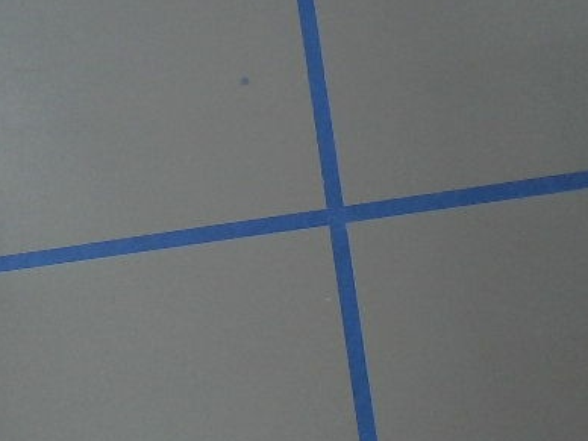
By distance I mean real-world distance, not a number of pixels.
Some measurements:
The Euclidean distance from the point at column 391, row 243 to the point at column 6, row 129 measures 257 mm.
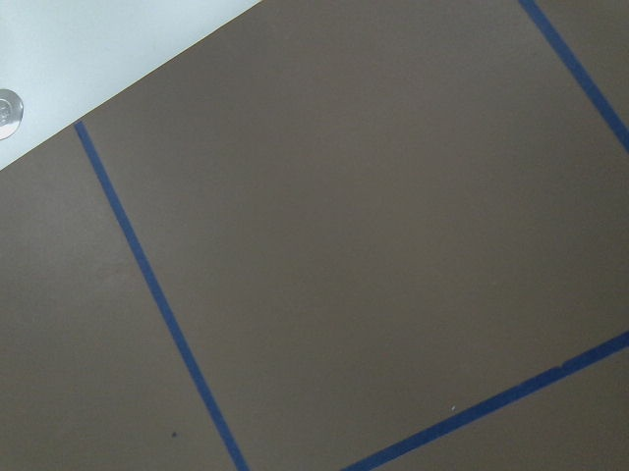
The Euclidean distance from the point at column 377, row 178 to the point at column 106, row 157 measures 260 mm.
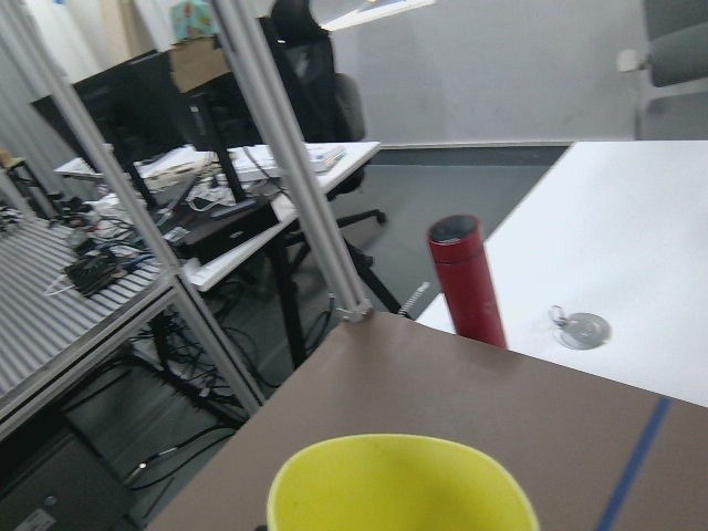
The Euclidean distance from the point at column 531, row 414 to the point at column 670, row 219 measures 453 mm.
